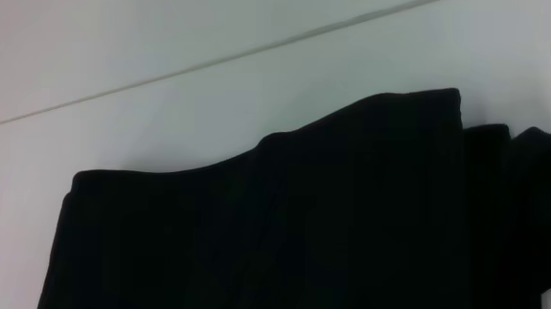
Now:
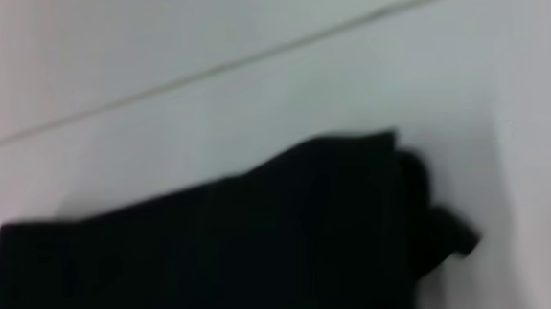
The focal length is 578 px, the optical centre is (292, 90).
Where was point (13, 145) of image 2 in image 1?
[132, 95]
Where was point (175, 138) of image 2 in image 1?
[321, 91]
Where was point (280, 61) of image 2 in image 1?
[453, 7]
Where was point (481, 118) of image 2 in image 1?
out of view
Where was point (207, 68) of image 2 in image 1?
[357, 15]
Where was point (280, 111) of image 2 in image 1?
[456, 63]
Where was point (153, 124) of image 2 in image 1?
[293, 76]
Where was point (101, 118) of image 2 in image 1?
[230, 68]
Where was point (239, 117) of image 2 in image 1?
[401, 69]
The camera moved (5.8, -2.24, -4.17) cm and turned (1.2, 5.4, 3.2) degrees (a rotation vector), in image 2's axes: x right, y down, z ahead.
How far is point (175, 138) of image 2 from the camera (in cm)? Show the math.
Same point in image 1: (321, 91)
Lens distortion: small
With the camera's turn undone = (321, 91) rotated by (-1.2, -5.4, -3.2) degrees = (267, 103)
Shift in x = 267 - 175 = 92 px
Pixels from centre = 267 - 292 = -25 px
Depth = (focal length · move right - pixels from centre · move ahead) / shift = (578 · 5.8 - (-25) · (-4.17)) / 92 = (3352.4 - 104.25) / 92 = 3248.15 / 92 = 35.3 cm
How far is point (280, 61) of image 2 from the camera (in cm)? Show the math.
Same point in image 1: (453, 7)
Lens distortion: small
With the camera's turn undone = (453, 7) rotated by (-1.2, -5.4, -3.2) degrees = (391, 14)
Shift in x = 391 - 280 = 111 px
Pixels from centre = 391 - 292 = 99 px
Depth = (focal length · move right - pixels from centre · move ahead) / shift = (578 · 5.8 - 99 · (-4.17)) / 111 = (3352.4 - (-412.83)) / 111 = 3765.23 / 111 = 33.9 cm
